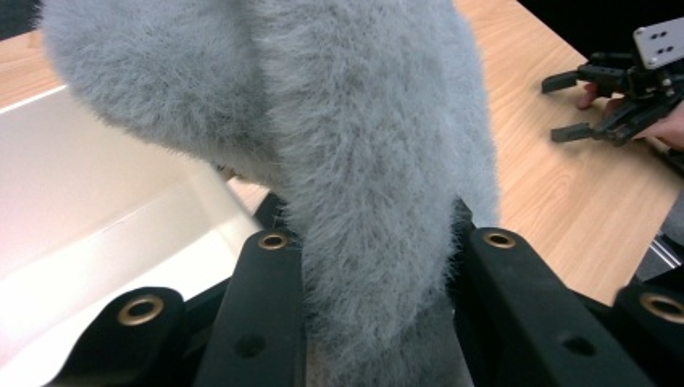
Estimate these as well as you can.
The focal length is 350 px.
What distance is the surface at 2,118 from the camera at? 16.4 centimetres
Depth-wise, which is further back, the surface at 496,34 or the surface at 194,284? The surface at 496,34
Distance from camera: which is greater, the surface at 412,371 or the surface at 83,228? The surface at 83,228
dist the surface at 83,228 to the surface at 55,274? 3.9 centimetres
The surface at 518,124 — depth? 44.5 centimetres
